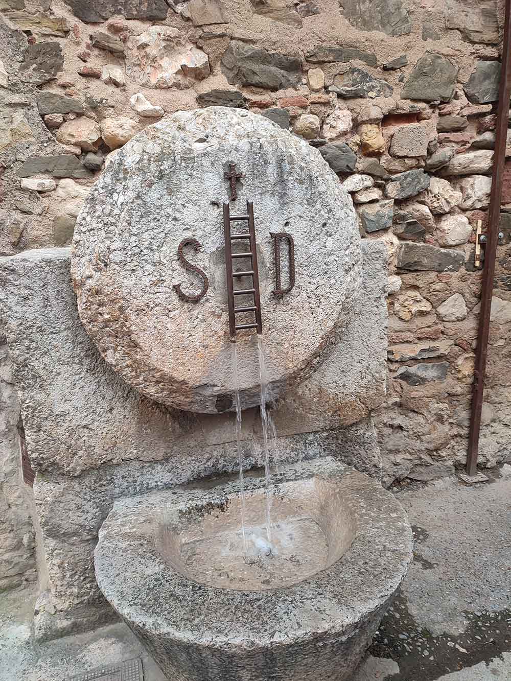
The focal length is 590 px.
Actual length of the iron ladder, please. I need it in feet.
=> 1.3 feet
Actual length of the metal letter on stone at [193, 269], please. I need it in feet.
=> 0.6 feet
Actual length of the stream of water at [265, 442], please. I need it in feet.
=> 2.5 feet
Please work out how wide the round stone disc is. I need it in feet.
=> 3.0 feet
